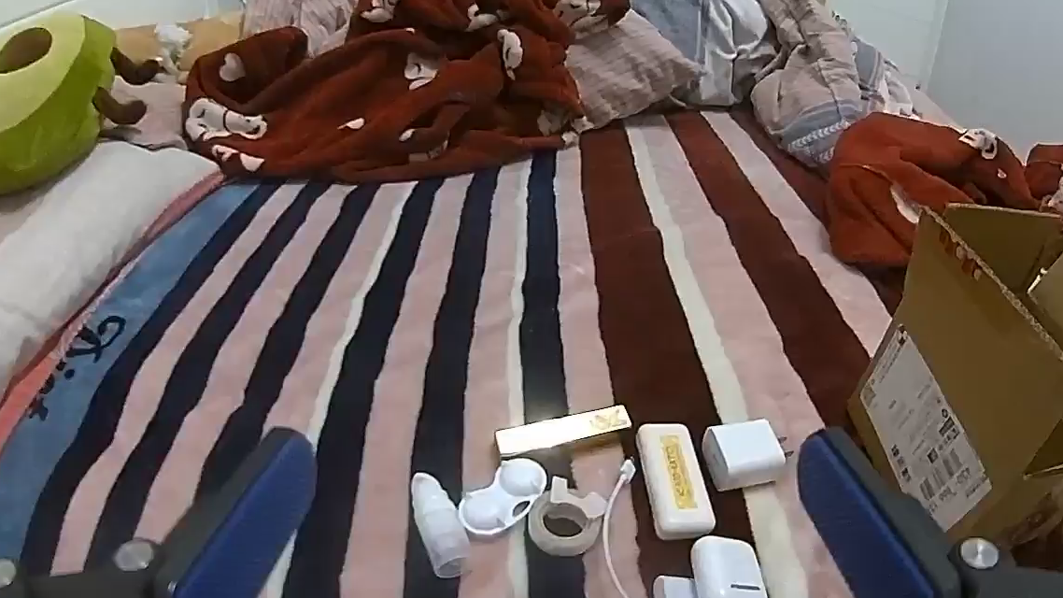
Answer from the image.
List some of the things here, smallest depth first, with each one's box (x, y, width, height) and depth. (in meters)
small white bottle: [411, 473, 59, 105]; 0.285 m
white contact lens case: [458, 458, 91, 79]; 0.312 m
white tape roll: [528, 490, 74, 67]; 0.313 m
small white bottle: [637, 424, 79, 116]; 0.328 m
white square device: [702, 420, 85, 71]; 0.335 m
gold rectangular box: [496, 406, 135, 53]; 0.363 m

